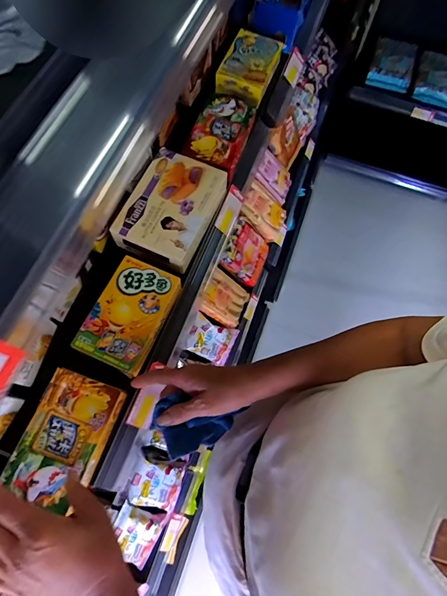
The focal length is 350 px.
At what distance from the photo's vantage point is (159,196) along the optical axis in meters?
0.537

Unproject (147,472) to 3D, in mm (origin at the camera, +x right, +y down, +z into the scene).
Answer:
(-195, 447, 883)

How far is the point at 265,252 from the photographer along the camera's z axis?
118.5 cm

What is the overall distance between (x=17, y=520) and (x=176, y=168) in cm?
48.9

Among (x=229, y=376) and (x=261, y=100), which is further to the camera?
(x=261, y=100)

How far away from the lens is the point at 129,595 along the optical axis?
304mm

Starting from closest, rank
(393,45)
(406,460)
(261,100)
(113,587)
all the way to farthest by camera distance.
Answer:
(406,460)
(113,587)
(261,100)
(393,45)

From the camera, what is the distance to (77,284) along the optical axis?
20.57 inches

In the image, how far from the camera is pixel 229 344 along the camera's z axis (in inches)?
43.09

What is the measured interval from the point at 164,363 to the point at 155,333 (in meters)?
0.060

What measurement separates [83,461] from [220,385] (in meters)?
0.187

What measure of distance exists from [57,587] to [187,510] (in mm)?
988

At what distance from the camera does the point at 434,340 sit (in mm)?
317

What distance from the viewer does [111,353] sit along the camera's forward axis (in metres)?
0.460

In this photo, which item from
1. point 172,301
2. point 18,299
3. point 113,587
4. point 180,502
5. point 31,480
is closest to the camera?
point 18,299

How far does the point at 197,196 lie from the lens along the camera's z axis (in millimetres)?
540

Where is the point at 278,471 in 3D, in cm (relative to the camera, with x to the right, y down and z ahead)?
(5.5, 17.6, 35.0)

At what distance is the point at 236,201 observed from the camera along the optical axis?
629 millimetres

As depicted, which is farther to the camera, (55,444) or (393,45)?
(393,45)

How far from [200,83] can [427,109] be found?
138.8cm

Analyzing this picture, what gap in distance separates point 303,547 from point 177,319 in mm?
334

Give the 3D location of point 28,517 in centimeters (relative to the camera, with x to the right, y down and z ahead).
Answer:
(-17.4, 19.6, 31.0)

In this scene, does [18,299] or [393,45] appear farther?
[393,45]
